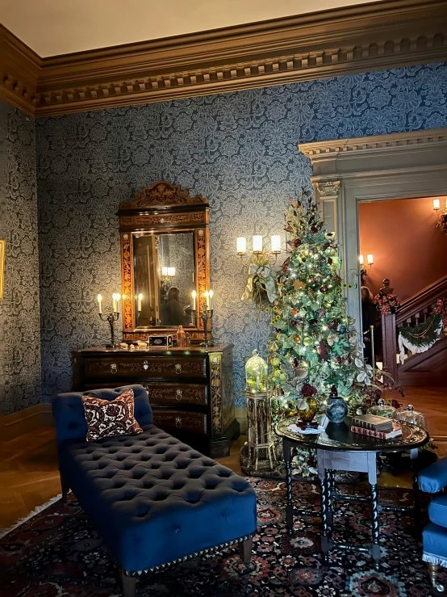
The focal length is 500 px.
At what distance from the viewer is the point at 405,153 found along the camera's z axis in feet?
18.8

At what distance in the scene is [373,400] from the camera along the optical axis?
491cm

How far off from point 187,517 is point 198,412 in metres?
2.77

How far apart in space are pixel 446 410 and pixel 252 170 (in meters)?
4.35

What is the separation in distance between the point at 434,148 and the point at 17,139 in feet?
17.3

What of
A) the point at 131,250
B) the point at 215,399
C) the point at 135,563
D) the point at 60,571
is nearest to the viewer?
the point at 135,563

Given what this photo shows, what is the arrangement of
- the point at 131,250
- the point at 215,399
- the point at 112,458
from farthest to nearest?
the point at 131,250
the point at 215,399
the point at 112,458

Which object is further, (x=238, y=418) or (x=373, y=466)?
(x=238, y=418)

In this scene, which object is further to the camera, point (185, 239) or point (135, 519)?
point (185, 239)

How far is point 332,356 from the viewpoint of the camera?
465 cm

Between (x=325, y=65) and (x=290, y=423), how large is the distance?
173 inches

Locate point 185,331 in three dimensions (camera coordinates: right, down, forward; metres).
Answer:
(-0.49, 0.43, 6.43)

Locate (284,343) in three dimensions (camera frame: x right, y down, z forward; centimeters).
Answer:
(58, 43, 477)

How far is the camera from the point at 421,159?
5691mm

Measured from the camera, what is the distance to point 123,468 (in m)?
3.54

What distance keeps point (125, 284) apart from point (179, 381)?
167 centimetres

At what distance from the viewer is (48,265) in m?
7.03

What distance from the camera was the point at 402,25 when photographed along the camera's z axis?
18.4ft

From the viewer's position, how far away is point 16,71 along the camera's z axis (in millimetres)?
6410

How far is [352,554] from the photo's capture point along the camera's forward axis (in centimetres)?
327

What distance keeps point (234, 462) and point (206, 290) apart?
2.17 metres

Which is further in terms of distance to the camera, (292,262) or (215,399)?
(215,399)

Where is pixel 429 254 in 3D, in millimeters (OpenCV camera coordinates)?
(4639, -981, 11227)
